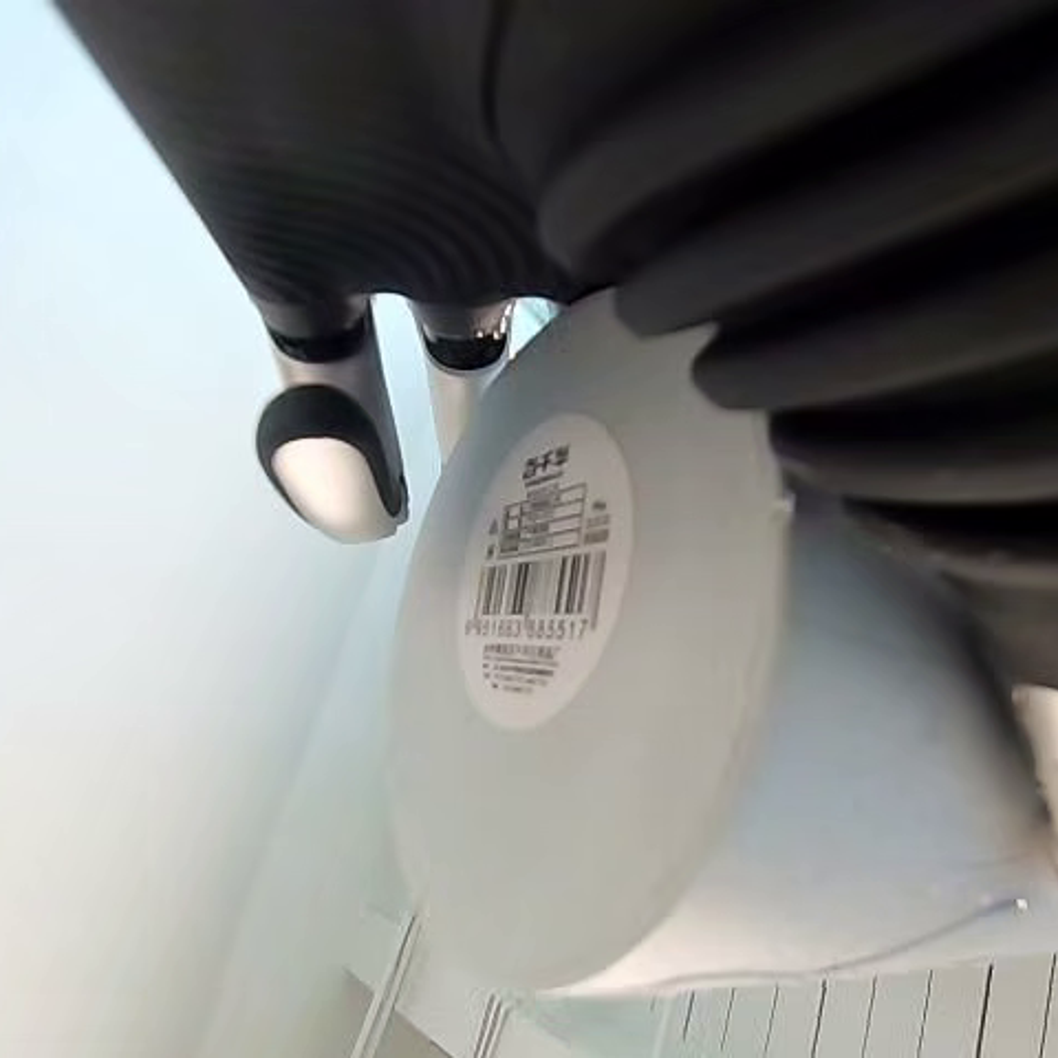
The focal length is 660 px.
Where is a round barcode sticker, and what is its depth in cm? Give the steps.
Location: (554, 534)
Edge pixels: (514, 728), (577, 415)
Size in the image = √((577 − 514)² + (728 − 415)²) = 319 px
Physical size ≈ 4.3 cm
Distance from the camera = focal length × physical size ÷ size in the image = 660 × 4.3 ÷ 319 = 8.9 cm
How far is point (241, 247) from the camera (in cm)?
8.8
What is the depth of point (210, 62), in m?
0.061
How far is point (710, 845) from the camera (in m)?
0.064
